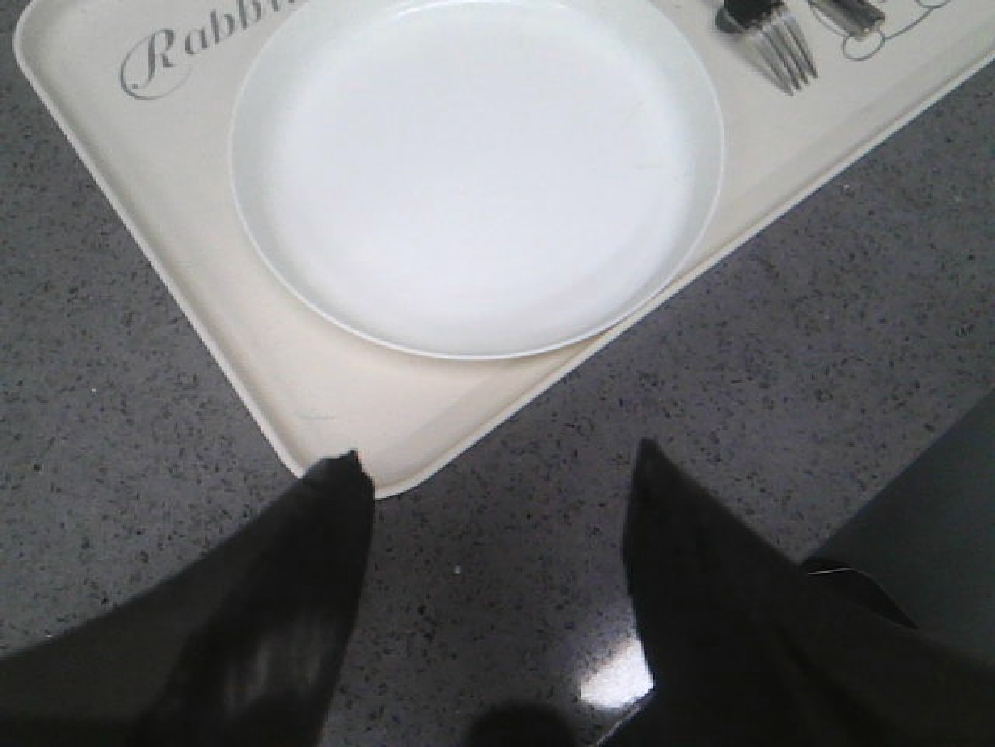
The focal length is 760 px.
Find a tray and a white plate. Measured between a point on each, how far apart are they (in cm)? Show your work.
Tray: at (136, 78), depth ≈ 32.7 cm
White plate: at (471, 178), depth ≈ 30.5 cm
Offset in the image plane ≈ 15.1 cm
Depth offset = 32.7 − 30.5 = 2.2 cm
Total distance = √(offset in the image plane² + depth offset²) = √(15.1² + 2.2²) = 15.3 cm
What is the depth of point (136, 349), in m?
0.281
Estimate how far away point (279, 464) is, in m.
0.265
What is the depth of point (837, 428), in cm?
27.0
